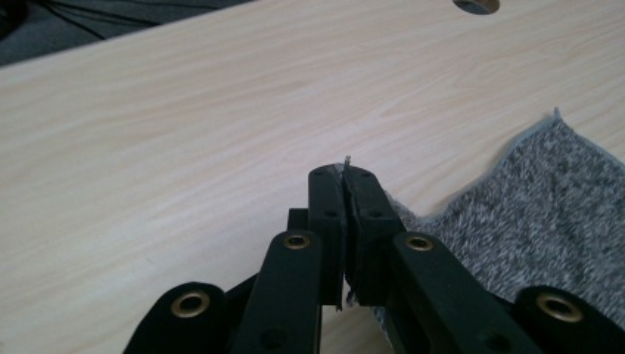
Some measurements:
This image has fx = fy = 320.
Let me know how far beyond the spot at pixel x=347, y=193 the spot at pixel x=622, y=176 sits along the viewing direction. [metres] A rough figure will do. 0.13 m
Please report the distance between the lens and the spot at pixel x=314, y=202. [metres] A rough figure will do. 0.09 m
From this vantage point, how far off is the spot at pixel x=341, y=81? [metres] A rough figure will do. 0.27 m
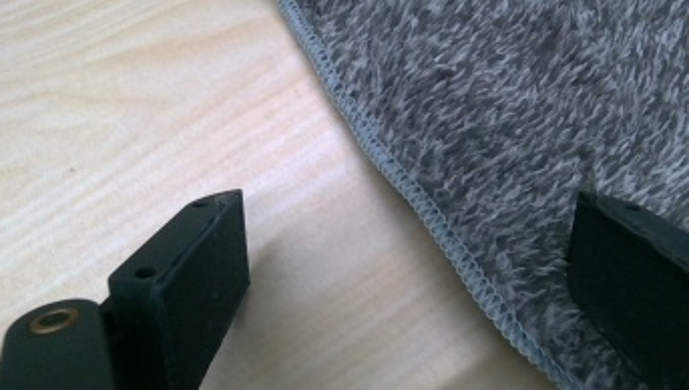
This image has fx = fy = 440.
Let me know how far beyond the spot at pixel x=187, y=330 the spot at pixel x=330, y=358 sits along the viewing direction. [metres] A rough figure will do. 0.03 m
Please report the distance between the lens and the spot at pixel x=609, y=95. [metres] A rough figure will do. 0.11 m
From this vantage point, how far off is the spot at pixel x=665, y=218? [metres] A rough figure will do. 0.09 m
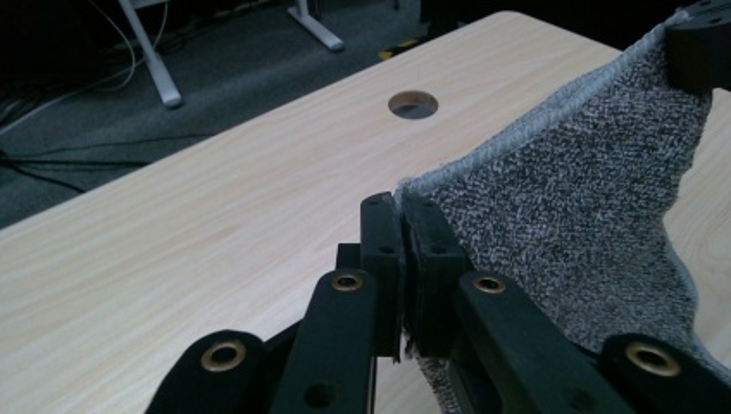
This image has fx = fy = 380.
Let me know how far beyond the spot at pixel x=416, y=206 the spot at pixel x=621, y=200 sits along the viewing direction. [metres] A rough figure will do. 0.03 m
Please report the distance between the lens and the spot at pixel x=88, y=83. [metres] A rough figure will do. 1.68 m
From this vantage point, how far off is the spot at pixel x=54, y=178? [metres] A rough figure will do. 1.28 m
